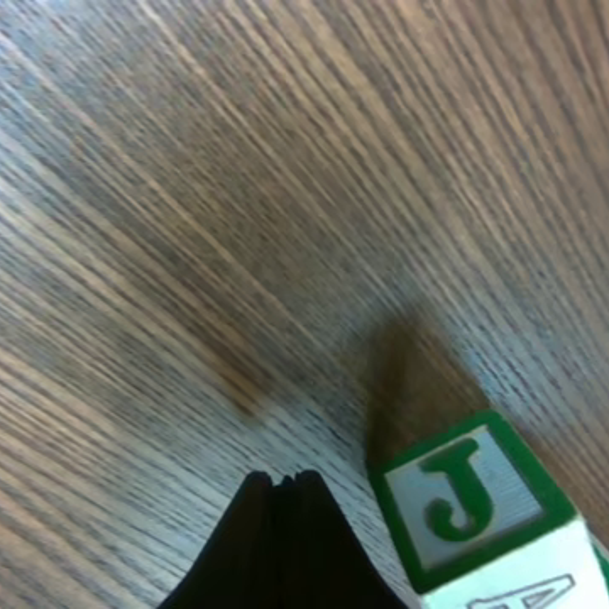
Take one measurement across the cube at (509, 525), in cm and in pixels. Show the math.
Actual size ≈ 2.9 cm
Edges: (407, 570), (568, 500)
Size in pixels = sqrt((568 - 407)^2 + (570 - 500)^2) = 176 px
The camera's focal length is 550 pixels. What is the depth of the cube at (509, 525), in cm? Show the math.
Depth = focal length * actual size / size in pixels = 550 * 2.9 / 176 = 9.1 cm
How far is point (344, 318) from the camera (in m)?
0.10
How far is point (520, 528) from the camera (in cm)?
8.9
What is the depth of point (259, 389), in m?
0.10
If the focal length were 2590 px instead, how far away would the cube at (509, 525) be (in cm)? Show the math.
Depth = focal length * actual size / size in pixels = 2590 * 2.9 / 176 = 42.7 cm
